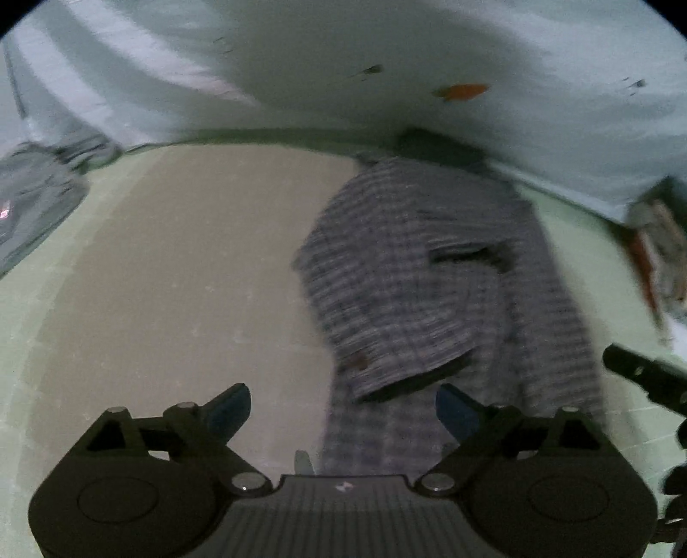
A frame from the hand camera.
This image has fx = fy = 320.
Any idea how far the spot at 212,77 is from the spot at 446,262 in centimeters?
about 39 cm
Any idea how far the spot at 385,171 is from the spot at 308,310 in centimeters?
about 21 cm
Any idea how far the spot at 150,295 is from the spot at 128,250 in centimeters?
about 8 cm
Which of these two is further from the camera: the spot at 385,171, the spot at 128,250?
the spot at 385,171
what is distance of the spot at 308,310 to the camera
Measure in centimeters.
about 27 cm
